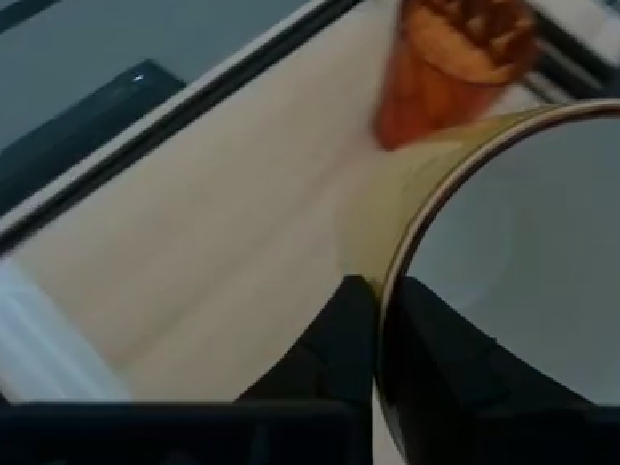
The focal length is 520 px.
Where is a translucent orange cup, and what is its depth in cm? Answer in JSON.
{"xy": [465, 50], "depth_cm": 34.5}
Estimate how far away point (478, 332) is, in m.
0.079
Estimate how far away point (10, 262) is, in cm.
31.5
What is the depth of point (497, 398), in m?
0.060
